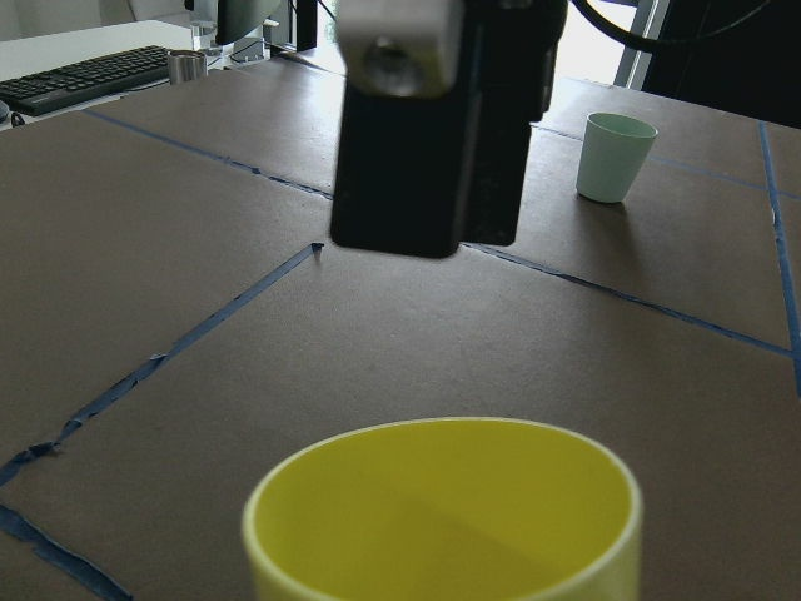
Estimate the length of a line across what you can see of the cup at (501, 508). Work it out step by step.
Real span ≈ 8.0 cm
Edge pixels: (244, 508), (641, 508)
Span in the image = 641 - 244 = 397 px
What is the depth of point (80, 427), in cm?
32.2
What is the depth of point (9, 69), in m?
1.012
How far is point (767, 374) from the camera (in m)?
0.440
